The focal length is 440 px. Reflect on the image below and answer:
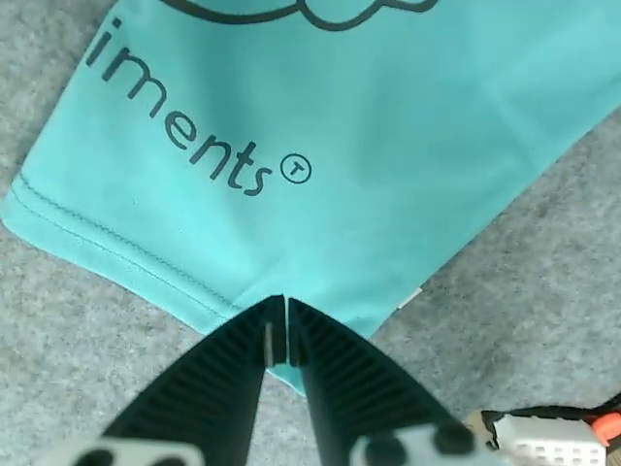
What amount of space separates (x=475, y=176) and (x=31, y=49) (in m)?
0.16

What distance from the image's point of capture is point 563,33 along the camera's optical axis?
0.15m

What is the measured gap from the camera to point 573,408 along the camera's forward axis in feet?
0.80

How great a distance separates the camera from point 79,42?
14.1 cm

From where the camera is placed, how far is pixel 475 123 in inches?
6.42

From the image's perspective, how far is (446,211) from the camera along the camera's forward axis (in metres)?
0.18

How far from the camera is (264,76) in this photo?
5.89 inches

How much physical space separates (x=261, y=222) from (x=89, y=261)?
2.82 inches

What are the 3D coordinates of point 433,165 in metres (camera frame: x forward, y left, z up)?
(0.170, -0.048, 0.026)

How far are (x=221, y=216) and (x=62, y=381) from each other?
11.7 cm

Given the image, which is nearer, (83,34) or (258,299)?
(83,34)

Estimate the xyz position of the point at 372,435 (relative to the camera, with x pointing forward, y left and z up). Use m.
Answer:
(0.080, -0.011, -0.037)

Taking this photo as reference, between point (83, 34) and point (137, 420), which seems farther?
point (83, 34)

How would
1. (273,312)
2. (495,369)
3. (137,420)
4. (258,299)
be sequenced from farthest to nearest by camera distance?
(495,369)
(258,299)
(273,312)
(137,420)

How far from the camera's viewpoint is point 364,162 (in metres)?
0.17

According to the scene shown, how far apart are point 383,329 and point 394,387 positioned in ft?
0.38

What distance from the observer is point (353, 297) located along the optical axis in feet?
0.65

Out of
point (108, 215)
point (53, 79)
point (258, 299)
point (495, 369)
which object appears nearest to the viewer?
point (53, 79)

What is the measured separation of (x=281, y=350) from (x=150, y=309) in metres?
0.09

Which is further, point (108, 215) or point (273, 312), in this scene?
point (108, 215)

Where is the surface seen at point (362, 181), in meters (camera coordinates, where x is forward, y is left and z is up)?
(0.171, -0.021, 0.021)

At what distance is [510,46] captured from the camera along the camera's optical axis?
0.15 m

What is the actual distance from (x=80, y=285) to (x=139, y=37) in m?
0.10
